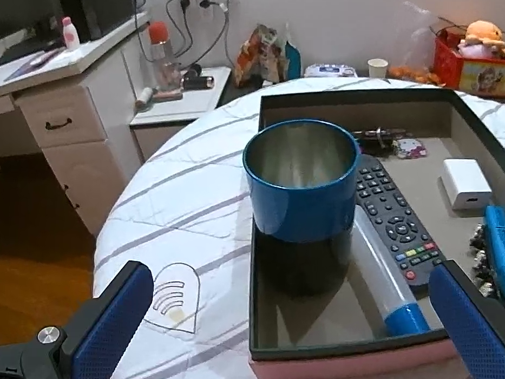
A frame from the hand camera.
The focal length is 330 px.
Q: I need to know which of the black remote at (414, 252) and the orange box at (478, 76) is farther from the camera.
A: The orange box.
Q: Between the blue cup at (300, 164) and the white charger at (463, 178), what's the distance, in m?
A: 0.176 m.
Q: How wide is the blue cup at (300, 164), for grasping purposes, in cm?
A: 5.9 cm.
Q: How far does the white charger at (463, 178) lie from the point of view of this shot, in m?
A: 0.288 m.
